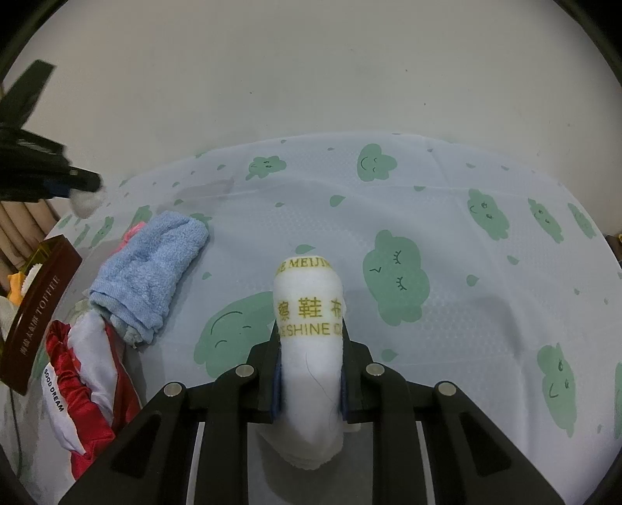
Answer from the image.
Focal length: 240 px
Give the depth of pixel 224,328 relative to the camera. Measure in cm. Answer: roughly 13.5 centimeters
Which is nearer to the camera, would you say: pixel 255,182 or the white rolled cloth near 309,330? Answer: the white rolled cloth near 309,330
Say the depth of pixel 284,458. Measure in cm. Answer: roughly 7.2 centimeters
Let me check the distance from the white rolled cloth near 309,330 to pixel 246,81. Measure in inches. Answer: roughly 12.8 inches
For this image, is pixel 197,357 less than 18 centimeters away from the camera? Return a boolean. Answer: true
